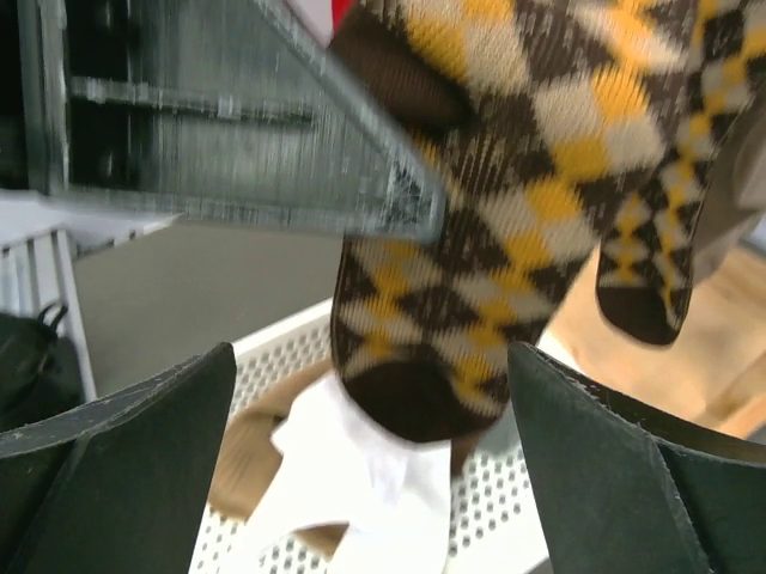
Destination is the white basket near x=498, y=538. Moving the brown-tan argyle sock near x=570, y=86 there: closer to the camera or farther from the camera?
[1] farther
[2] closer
[1] farther
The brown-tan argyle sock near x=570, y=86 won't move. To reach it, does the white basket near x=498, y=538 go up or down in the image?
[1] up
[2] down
[1] up
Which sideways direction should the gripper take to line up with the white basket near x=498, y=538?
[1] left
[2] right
[2] right
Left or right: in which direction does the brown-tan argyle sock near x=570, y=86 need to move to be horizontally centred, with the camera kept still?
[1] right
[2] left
[2] left
